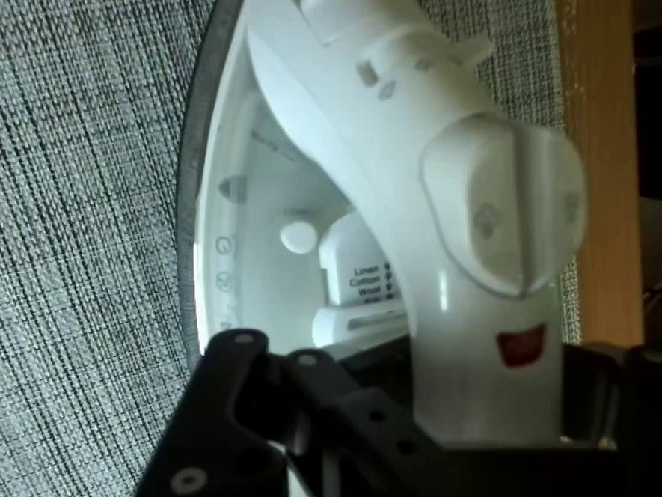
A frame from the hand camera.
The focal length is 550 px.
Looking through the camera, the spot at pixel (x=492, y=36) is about 24 centimetres away.
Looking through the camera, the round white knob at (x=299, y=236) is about 19 centimetres away.
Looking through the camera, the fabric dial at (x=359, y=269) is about 17 centimetres away.
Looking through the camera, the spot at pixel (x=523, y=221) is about 12 centimetres away.
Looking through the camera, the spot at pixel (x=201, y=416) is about 10 centimetres away.
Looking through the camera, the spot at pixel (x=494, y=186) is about 11 centimetres away.
